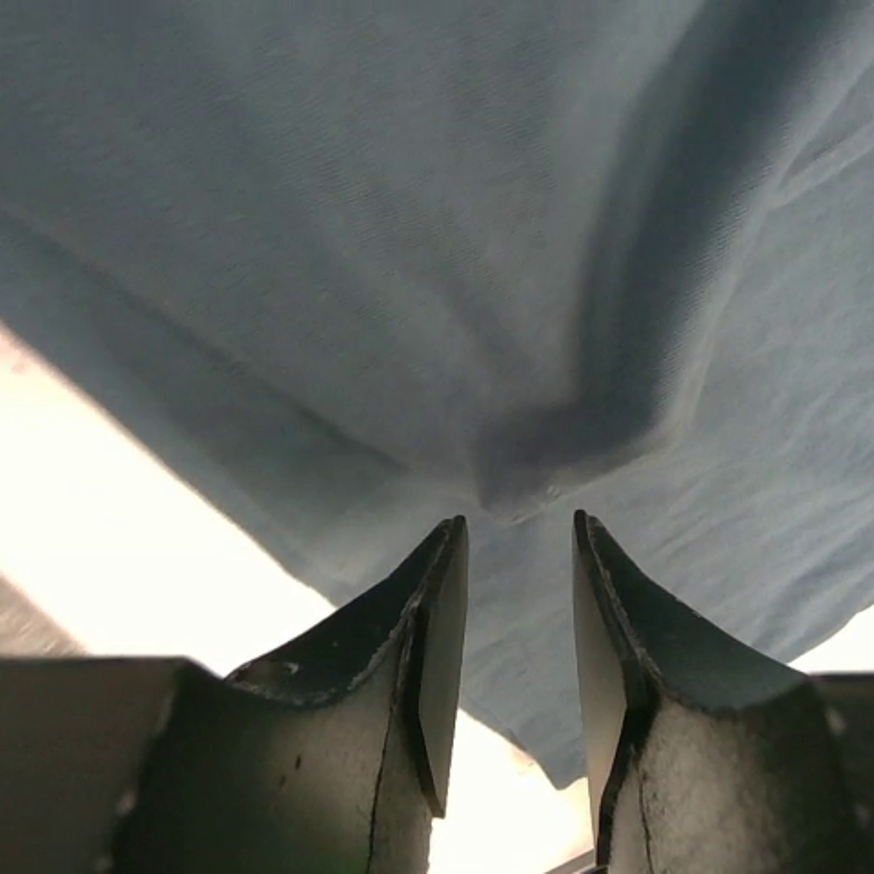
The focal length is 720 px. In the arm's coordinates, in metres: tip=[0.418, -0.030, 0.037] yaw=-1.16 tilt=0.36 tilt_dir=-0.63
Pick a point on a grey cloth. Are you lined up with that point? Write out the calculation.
Grey cloth: pixel (721, 274)
Spot straight below the gripper: (491, 471)
Gap right in the picture ≈ 0.042 m
Gap up in the picture ≈ 0.049 m
Picture right, in the arm's axes = (cos(yaw), sin(yaw)) = (cos(-1.16), sin(-1.16)) = (0.399, -0.917)
Picture up, in the arm's axes = (-sin(yaw), cos(yaw)) = (0.917, 0.399)
Move = gap right · picture right + gap up · picture up = 0.042 · (0.399, -0.917) + 0.049 · (0.917, 0.399) = (0.062, -0.019) m
Target = tip + move = (0.418, -0.030) + (0.062, -0.019) = (0.480, -0.049) m
Length of the move = √(0.062² + (-0.019)²) = 0.065 m
Lined up (within 0.02 m)? 0.065 ≥ 0.02, so no
